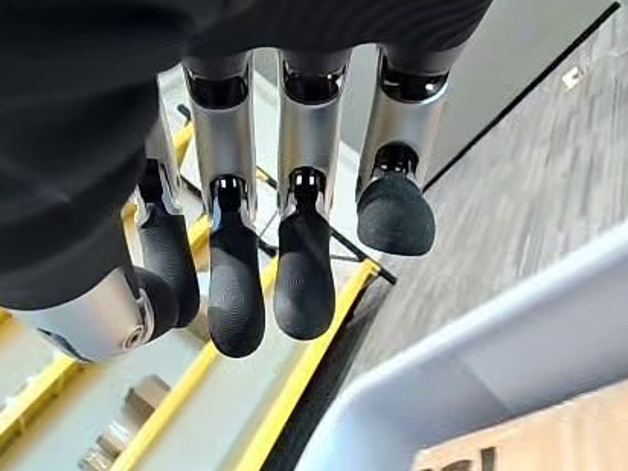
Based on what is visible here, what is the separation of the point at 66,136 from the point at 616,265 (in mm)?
191

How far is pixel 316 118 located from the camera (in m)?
0.13

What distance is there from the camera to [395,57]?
10.8cm

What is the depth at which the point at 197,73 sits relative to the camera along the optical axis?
0.415 feet

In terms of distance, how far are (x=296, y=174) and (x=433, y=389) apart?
6.28 inches

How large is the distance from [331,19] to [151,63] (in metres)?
0.03

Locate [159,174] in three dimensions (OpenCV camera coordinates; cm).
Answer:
(-4.5, -1.7, 13.8)

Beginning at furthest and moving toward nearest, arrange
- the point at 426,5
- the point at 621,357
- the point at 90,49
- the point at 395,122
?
the point at 621,357
the point at 395,122
the point at 426,5
the point at 90,49

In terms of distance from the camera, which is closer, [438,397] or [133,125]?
[133,125]

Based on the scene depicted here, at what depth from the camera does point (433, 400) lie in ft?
0.82

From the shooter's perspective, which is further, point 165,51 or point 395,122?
point 395,122

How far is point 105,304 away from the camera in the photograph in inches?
3.00

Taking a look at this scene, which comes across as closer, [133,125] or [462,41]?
[133,125]

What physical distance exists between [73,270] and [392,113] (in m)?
0.09

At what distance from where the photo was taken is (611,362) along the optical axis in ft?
0.64

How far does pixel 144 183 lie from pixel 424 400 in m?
0.19

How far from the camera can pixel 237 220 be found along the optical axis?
147 millimetres

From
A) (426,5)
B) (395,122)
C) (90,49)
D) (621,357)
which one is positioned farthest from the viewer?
(621,357)

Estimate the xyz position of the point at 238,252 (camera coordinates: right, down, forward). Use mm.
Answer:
(-23, 5, 144)

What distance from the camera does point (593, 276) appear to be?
0.19 metres

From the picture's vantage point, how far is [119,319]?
82 mm

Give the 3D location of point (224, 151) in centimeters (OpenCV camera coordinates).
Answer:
(-2.6, -2.4, 14.1)
